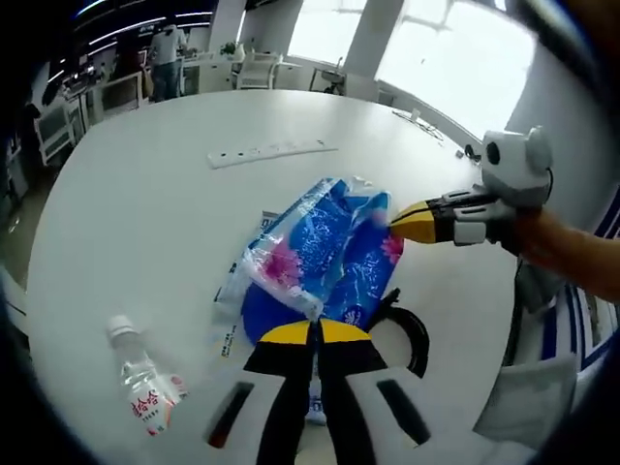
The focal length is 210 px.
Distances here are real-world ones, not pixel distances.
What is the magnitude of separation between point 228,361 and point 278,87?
3.412m

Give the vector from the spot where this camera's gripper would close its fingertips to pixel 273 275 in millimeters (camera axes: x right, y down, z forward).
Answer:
(-24, -22, 3)

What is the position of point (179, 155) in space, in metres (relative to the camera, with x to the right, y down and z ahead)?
(-0.256, -0.142, 0.304)

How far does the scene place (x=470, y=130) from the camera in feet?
5.063

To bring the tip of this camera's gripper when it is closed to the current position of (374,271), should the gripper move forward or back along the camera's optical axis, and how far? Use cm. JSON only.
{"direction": "forward", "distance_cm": 3.8}

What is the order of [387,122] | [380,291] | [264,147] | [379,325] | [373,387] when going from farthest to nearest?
[387,122] → [264,147] → [379,325] → [380,291] → [373,387]

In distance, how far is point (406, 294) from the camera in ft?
0.773

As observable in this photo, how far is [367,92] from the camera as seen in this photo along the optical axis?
1.288m

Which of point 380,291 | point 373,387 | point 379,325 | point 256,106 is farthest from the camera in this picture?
point 256,106

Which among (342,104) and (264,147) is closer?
(264,147)

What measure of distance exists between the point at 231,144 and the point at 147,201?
204mm

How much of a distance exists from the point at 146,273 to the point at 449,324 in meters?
0.385

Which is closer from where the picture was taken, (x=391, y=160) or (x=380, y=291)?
(x=380, y=291)

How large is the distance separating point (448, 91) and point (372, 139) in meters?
2.077

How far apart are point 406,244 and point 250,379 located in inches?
11.60

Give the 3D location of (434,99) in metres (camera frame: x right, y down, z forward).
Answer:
(1.393, -1.539, 1.716)

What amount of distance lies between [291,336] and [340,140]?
507 millimetres

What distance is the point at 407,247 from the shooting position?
29.4 centimetres

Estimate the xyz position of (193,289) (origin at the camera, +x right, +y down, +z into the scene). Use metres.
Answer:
(-0.123, 0.059, 0.173)

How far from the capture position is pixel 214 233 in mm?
222

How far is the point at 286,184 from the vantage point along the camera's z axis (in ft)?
1.037

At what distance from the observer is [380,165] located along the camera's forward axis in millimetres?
464

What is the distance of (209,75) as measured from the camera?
1869 millimetres

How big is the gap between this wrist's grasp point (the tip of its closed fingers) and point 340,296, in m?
0.025

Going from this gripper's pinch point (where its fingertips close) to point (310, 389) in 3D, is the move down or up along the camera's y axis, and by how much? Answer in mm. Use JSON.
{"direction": "down", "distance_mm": 84}

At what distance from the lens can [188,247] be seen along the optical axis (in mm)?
200

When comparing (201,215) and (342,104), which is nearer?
(201,215)
